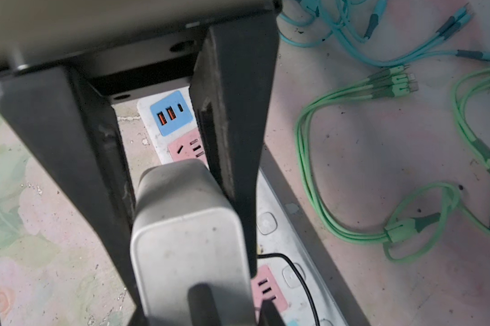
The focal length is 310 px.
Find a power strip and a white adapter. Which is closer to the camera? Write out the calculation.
Power strip: at (275, 284), depth ≈ 24.2 cm
White adapter: at (188, 237), depth ≈ 8.5 cm
Comparison: 8.5 < 24.2
Closer: white adapter
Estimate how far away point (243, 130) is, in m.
0.09
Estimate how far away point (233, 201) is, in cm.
9.6
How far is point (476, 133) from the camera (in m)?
0.28
